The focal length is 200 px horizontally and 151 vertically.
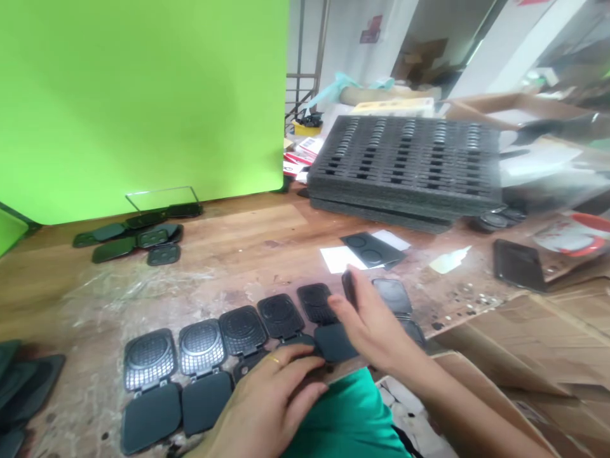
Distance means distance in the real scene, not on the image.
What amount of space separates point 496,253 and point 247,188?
65.9 centimetres

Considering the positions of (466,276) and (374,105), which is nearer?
(466,276)

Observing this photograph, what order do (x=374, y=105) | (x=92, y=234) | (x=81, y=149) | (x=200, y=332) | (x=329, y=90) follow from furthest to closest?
1. (x=329, y=90)
2. (x=374, y=105)
3. (x=92, y=234)
4. (x=81, y=149)
5. (x=200, y=332)

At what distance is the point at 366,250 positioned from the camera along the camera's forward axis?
1.536ft

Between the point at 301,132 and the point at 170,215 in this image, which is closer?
the point at 170,215

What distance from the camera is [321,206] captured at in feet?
1.825

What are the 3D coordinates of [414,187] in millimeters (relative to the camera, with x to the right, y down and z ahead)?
(201, -103, 390)

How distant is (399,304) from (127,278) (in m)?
0.506

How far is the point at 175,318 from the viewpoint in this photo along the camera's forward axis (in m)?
0.312

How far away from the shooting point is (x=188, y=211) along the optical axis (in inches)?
20.10

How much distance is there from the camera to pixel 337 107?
84.2cm

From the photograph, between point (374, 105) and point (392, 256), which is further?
point (374, 105)

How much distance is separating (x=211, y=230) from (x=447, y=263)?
0.516 meters

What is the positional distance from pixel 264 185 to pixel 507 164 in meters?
0.623

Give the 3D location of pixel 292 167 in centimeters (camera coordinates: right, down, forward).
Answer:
(-4.6, -30.0, 75.0)

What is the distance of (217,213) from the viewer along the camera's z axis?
1.758ft

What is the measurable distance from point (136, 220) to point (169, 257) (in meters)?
0.189

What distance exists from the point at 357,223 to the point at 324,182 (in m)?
0.199

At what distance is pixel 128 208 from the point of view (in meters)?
0.484

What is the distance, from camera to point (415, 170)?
410 millimetres

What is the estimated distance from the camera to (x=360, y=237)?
506 millimetres

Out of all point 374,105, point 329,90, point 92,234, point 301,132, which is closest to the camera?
point 92,234

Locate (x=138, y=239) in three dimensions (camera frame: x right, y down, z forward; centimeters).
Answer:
(-36.8, 2.9, 42.1)
